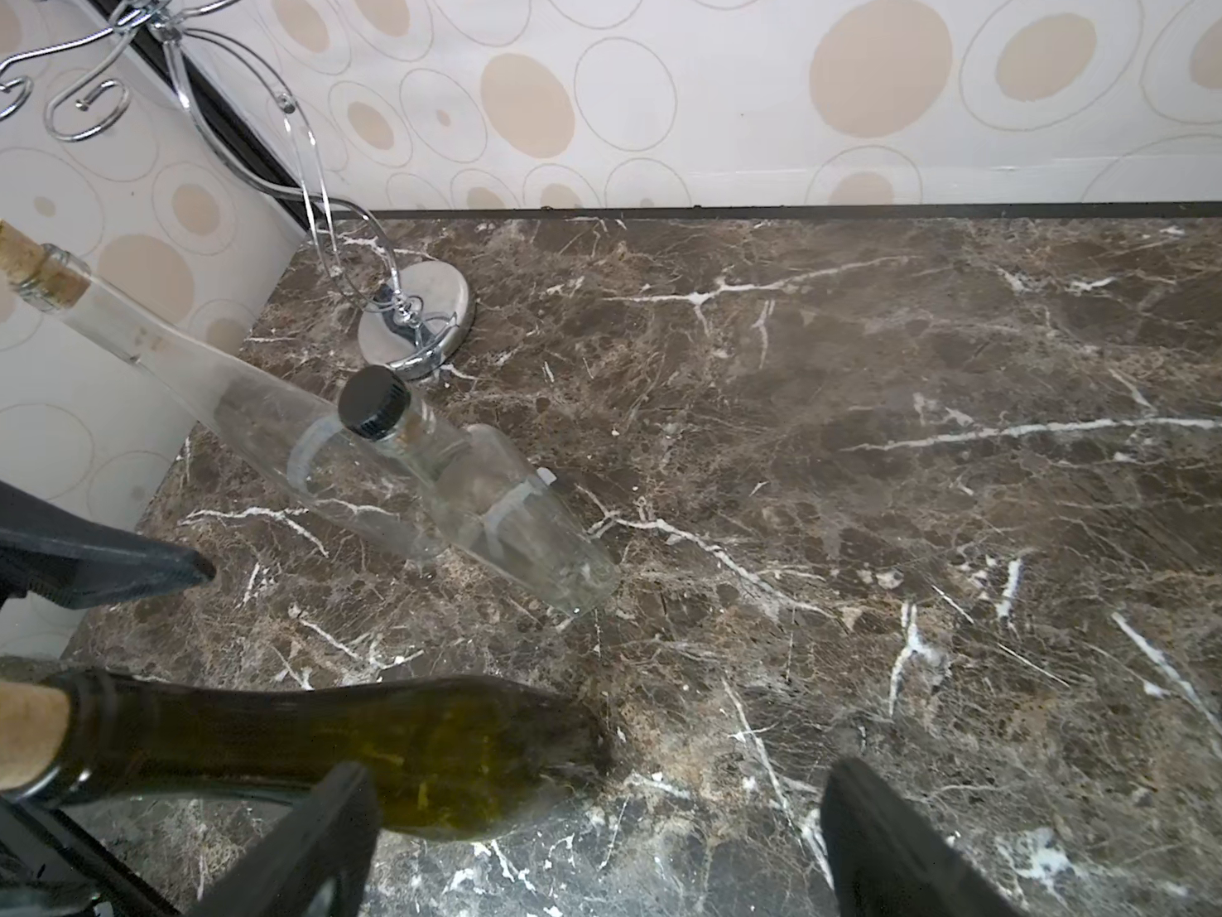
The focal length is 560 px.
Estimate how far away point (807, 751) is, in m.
0.362
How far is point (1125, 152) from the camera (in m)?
0.434
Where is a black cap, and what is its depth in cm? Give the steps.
Location: (372, 402)
Edge pixels: (350, 429), (395, 373)
Span in pixels = √((395 - 350)² + (429 - 373)²) = 72 px
Physical span ≈ 2.8 cm
Distance = focal length × physical span / span in pixels = 560 × 2.8 / 72 = 21.8 cm
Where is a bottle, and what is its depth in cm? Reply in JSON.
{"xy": [499, 512], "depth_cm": 29.1}
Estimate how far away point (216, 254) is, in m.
0.761
